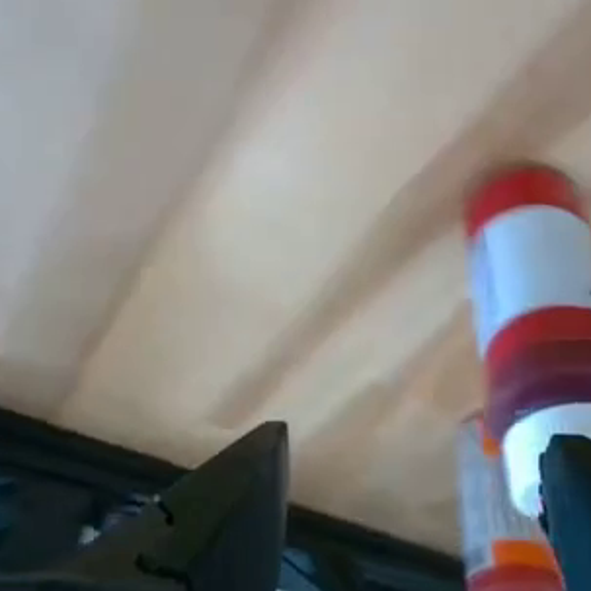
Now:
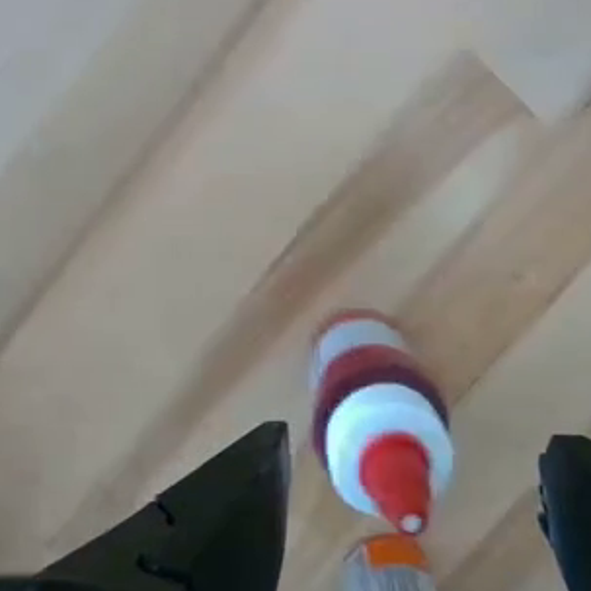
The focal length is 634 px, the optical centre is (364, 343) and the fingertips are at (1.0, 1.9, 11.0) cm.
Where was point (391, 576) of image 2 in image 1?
[499, 474]
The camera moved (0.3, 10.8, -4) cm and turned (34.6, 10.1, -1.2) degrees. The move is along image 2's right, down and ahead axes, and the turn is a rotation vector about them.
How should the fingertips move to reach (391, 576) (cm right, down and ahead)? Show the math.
In image 1: (499, 474)
Lens distortion: small
With the camera's turn undone = (499, 474) rotated by (-34.6, -10.1, 1.2) degrees = (404, 997)
Shift in y = 997 - 576 = 421 px
Pixels from centre = 997 - 343 = 654 px
Depth = (focal length * move down - pixels from centre * move ahead) / shift = (634 * 10.8 - 654 * (-4)) / 421 = (6847.2 - (-2616)) / 421 = 9463.2 / 421 = 22.5 cm
Right of the camera = (x - centre x) * depth / focal length = (391 - 364) * 22.5 / 634 = 1.0 cm
Down from the camera = (y - centre y) * depth / focal length = (576 - 343) * 22.5 / 634 = 8.3 cm
From the fingertips = (right, down, depth) - fingertips = (1.0, 8.3, 22.5) - (1.0, 1.9, 11.0) = (0.0, 6.4, 11.5) cm
Between the fingers? no
